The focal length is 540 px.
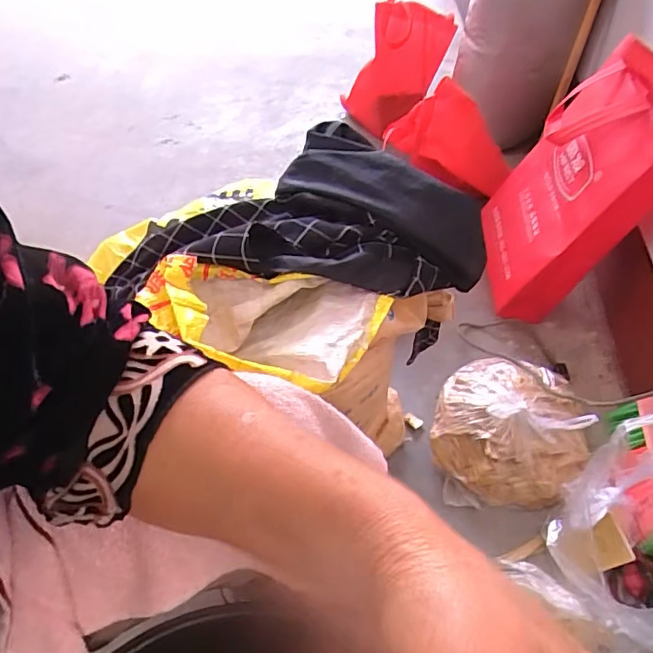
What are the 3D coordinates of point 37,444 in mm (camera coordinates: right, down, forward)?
(-131, 54, 244)

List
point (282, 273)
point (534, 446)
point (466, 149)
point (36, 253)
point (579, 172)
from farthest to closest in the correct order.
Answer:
point (466, 149)
point (579, 172)
point (534, 446)
point (282, 273)
point (36, 253)

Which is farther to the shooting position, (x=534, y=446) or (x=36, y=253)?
(x=534, y=446)

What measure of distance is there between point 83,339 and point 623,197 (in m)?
0.804

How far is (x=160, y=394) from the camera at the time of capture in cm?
25.8

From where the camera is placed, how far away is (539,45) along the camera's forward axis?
1317mm

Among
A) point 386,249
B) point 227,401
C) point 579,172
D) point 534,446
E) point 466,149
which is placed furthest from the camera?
point 466,149

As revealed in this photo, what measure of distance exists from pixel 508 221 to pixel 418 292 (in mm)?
576

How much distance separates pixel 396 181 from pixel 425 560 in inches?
19.51

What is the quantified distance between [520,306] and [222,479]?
0.850 m

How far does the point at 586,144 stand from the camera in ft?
2.850

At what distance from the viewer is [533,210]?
986mm

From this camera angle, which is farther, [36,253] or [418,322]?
[418,322]

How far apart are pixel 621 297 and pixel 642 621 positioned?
2.055 ft

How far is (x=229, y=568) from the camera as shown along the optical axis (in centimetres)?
33.1

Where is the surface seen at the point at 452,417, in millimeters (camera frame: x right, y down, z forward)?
(193, 139, 821)

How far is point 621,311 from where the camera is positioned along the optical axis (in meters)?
1.008

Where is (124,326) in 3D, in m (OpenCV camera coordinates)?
(-0.104, 0.000, 0.276)

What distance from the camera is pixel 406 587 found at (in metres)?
0.171

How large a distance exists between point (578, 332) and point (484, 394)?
1.003ft

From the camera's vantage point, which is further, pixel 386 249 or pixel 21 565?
pixel 386 249

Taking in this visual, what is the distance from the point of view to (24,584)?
297 mm

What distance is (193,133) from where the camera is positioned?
1514 millimetres
